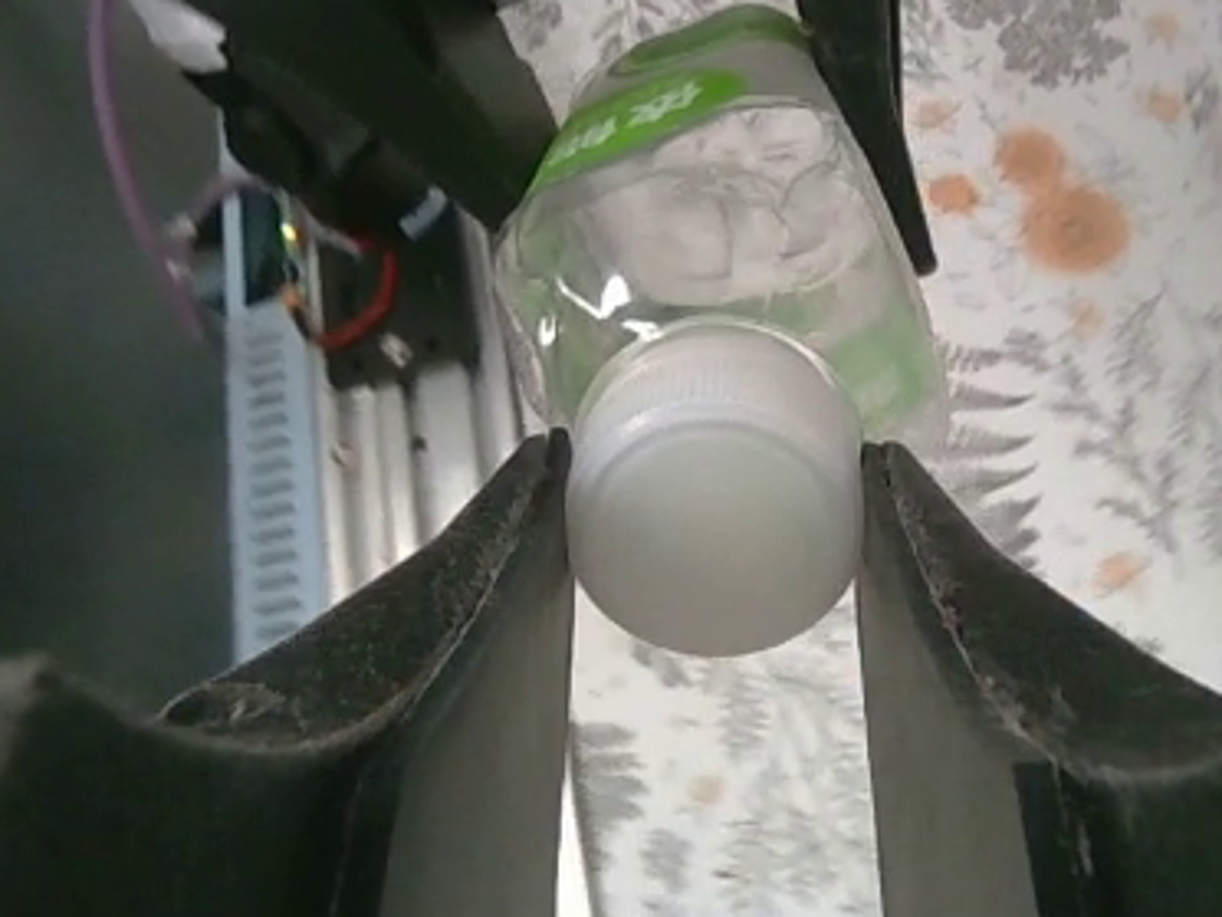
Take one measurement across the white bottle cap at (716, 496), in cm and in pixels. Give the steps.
Actual span ≈ 3.7 cm
Opposite edges: (716, 317), (716, 655)
Span in the image = 655 - 317 = 338 px
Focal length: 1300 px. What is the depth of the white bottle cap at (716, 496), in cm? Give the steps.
Distance = focal length * actual span / span in the image = 1300 * 3.7 / 338 = 14.2 cm
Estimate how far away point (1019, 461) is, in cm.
52.3
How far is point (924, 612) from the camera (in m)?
0.094
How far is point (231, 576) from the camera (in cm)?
55.2
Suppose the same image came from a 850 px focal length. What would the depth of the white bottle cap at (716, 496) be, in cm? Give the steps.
Distance = focal length * actual span / span in the image = 850 * 3.7 / 338 = 9.3 cm
